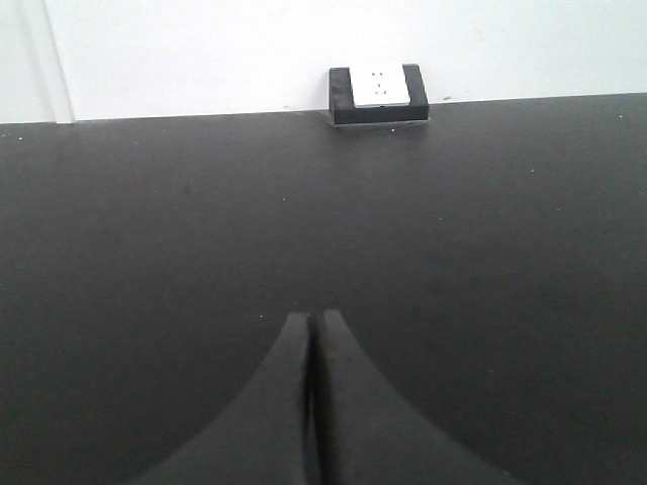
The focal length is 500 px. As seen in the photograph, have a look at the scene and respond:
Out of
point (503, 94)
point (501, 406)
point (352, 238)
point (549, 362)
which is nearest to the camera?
point (501, 406)

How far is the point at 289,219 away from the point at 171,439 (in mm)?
261

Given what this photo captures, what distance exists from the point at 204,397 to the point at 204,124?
0.56 m

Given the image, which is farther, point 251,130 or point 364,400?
point 251,130

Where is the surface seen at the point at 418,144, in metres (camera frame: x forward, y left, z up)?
(0.682, -0.145, 0.102)

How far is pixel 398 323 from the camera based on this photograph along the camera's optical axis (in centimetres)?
35.8

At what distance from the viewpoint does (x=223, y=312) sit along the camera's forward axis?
37.6 centimetres

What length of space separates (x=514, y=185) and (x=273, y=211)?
0.27 m

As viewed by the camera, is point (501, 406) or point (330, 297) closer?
point (501, 406)

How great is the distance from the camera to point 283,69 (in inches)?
32.09

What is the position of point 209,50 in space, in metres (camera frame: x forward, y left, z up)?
(0.793, 0.160, 0.268)

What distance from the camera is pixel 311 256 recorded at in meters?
0.44

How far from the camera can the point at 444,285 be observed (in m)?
0.40

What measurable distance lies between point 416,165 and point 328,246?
0.719ft

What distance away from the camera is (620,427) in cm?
27.5

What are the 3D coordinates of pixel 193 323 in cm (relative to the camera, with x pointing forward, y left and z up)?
(36.6, 8.6, -7.6)

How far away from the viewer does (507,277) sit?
1.323 ft

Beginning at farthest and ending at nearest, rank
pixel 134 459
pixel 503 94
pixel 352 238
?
pixel 503 94 → pixel 352 238 → pixel 134 459

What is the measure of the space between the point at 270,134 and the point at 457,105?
32.7cm

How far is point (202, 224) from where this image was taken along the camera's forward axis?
500 mm

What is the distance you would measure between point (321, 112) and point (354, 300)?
0.51m

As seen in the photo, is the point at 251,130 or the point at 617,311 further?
the point at 251,130

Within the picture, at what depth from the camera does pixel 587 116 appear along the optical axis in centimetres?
76.2
